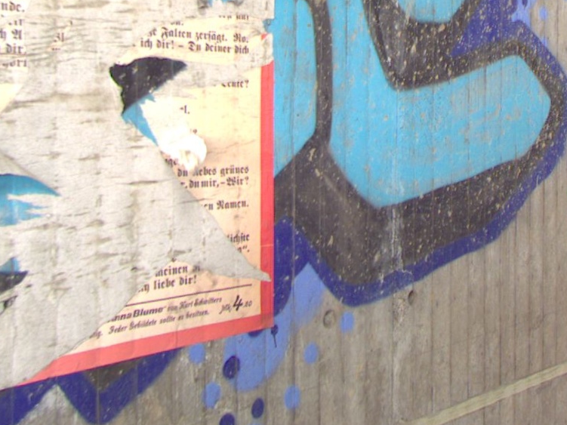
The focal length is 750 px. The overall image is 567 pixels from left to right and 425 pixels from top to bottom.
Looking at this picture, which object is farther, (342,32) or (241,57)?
(342,32)

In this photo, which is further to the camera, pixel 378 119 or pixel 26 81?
pixel 378 119

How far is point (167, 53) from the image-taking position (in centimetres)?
166

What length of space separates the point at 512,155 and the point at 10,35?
1.73m

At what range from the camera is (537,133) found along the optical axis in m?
2.59

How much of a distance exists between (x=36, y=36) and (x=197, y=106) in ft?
1.14

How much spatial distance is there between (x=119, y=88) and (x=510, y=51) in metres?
1.51

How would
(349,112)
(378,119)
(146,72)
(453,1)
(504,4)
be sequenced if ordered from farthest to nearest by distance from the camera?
(504,4) > (453,1) > (378,119) > (349,112) > (146,72)

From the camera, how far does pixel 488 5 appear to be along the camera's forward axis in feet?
7.72

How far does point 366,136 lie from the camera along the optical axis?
1974mm

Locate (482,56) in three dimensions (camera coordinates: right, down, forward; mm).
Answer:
(641, -483, 2338)

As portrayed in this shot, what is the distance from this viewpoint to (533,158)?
99.2 inches

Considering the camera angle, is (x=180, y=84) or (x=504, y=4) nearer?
(x=180, y=84)

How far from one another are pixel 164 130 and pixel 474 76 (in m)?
1.11

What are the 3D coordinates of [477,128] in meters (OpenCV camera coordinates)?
(0.63, -0.26, 2.38)

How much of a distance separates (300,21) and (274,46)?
0.26 m

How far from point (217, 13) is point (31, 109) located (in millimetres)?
607

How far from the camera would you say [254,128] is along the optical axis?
1826 millimetres

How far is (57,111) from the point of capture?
135 cm

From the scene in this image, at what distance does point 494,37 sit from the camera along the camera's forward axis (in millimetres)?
2367

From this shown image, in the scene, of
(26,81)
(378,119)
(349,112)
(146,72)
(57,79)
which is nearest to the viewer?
(26,81)

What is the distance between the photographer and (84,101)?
1589 millimetres

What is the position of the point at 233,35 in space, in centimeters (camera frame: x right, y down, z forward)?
(-10, -36, 155)
